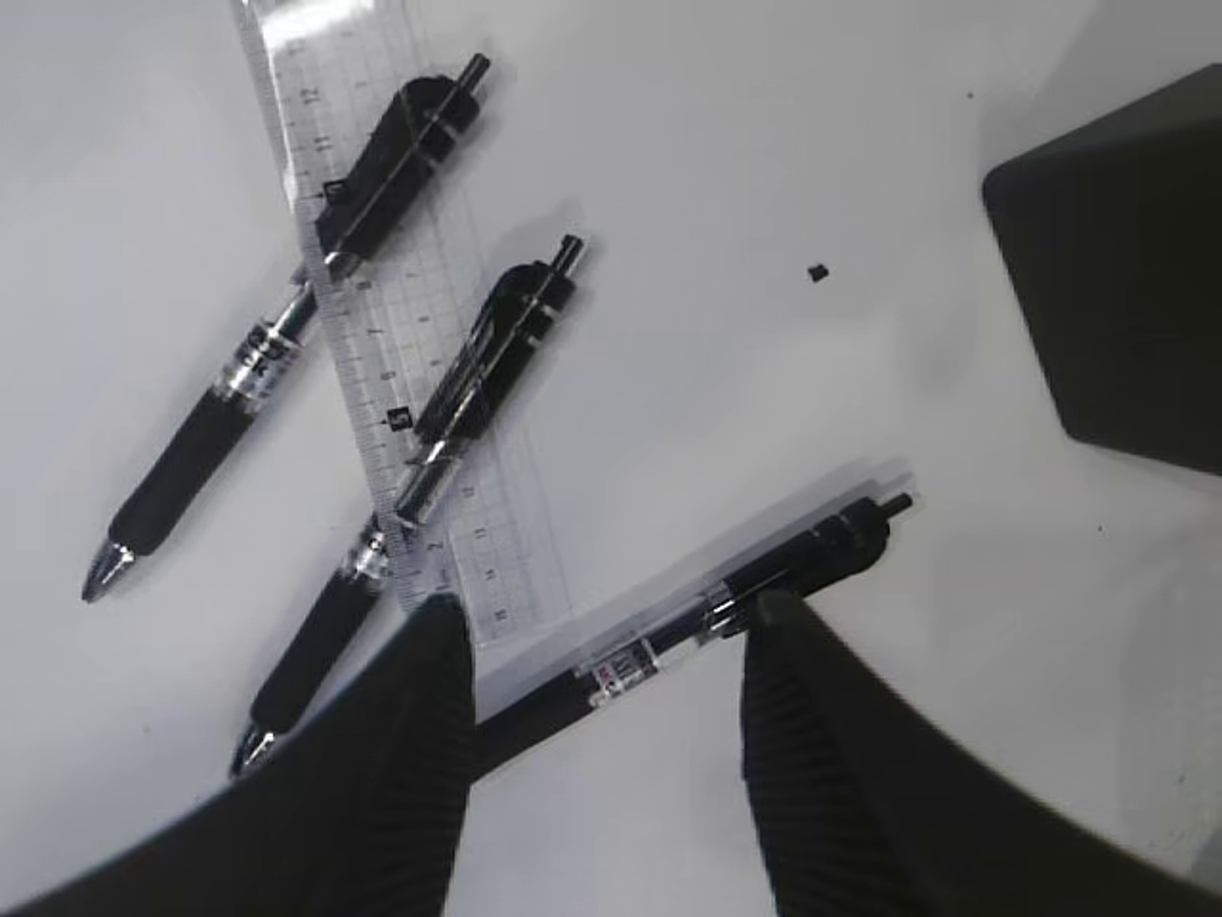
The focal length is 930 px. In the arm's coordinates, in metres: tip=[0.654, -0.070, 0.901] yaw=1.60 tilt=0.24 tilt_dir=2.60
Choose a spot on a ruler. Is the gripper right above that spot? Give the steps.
Ruler: at (333, 62)
Spot straight below the gripper: (538, 431)
Error right in the image: about -0.043 m
Error up in the image: about 0.083 m
Image right, in the arm's axes = (cos(yaw), sin(yaw)) = (cos(1.60), sin(1.60)) = (-0.029, 1.000)
Image up, in the arm's axes = (-sin(yaw), cos(yaw)) = (-1.000, -0.029)
Move = error right * image right + error up * image up = -0.043 * (-0.029, 1.000) + 0.083 * (-1.000, -0.029) = (-0.082, -0.045) m
New position = tip + move = (0.654, -0.070) + (-0.082, -0.045) = (0.572, -0.115) m
Length of the move = sqrt((-0.082)^2 + (-0.045)^2) = 0.094 m
Lined up (within 0.02 m)? 0.094 >= 0.02, so no
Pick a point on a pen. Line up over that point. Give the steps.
Pen: at (434, 109)
Spot straight below the gripper: (538, 431)
Error right in the image: about -0.021 m
Error up in the image: about 0.073 m
Image right, in the arm's axes = (cos(yaw), sin(yaw)) = (cos(1.60), sin(1.60)) = (-0.029, 1.000)
Image up, in the arm's axes = (-sin(yaw), cos(yaw)) = (-1.000, -0.029)
Move = error right * image right + error up * image up = -0.021 * (-0.029, 1.000) + 0.073 * (-1.000, -0.029) = (-0.072, -0.023) m
New position = tip + move = (0.654, -0.070) + (-0.072, -0.023) = (0.582, -0.093) m
Length of the move = sqrt((-0.072)^2 + (-0.023)^2) = 0.076 m
Lined up to begin with (within 0.02 m)? 0.076 >= 0.02, so no
